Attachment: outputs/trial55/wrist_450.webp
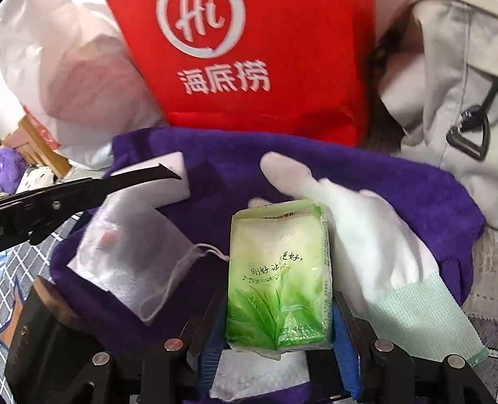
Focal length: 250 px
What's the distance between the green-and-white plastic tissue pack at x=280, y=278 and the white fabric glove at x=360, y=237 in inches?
1.8
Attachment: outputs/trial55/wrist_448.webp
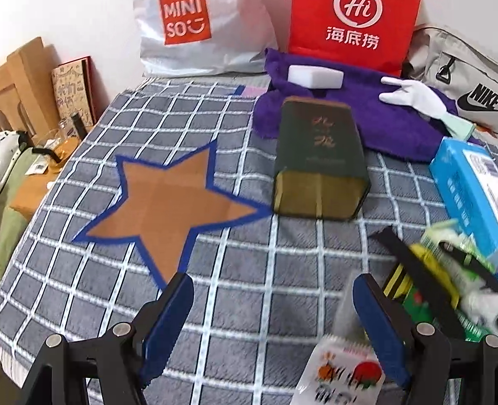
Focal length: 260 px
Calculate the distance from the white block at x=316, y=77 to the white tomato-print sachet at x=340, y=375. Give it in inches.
14.6
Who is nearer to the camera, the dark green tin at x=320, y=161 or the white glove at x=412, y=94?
dark green tin
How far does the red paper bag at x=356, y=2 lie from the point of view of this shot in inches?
12.3
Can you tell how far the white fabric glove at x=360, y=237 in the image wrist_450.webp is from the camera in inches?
4.6
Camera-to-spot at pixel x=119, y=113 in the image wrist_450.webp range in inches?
10.9
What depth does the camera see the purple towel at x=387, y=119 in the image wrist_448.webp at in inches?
13.5
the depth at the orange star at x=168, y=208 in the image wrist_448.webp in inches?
9.7
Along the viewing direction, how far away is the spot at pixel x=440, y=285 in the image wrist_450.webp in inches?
4.0
